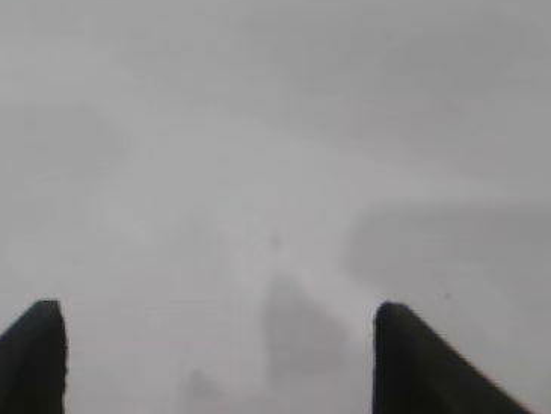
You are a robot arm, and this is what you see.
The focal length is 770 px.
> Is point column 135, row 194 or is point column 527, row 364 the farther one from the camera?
Point column 135, row 194
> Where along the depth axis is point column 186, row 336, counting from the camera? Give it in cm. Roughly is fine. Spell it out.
Twenty-six centimetres
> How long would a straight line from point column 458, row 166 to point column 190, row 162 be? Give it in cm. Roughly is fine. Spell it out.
Nine centimetres
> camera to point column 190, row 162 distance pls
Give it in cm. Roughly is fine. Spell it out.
Twenty-seven centimetres
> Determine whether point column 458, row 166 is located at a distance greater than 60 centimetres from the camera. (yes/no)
No
